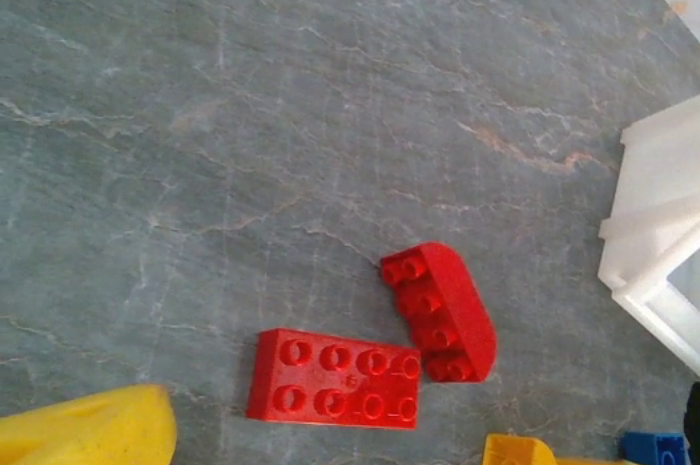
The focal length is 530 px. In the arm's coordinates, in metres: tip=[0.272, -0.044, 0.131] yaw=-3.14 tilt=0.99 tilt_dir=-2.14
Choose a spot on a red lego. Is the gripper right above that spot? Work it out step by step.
Red lego: at (442, 307)
Going straight down, the gripper lands at: (212, 402)
Error right in the image ≈ 0.081 m
Error up in the image ≈ 0.038 m
Image right, in the arm's axes = (cos(yaw), sin(yaw)) = (cos(-3.14), sin(-3.14)) = (-1.000, -0.002)
Image up, in the arm's axes = (-sin(yaw), cos(yaw)) = (0.002, -1.000)
Move = error right × image right + error up × image up = 0.081 × (-1.000, -0.002) + 0.038 × (0.002, -1.000) = (-0.081, -0.038) m
New position = tip + move = (0.272, -0.044) + (-0.081, -0.038) = (0.191, -0.082) m
Length of the move = √((-0.081)² + (-0.038)²) = 0.089 m
Lined up (within 0.02 m)? 0.089 ≥ 0.02, so no
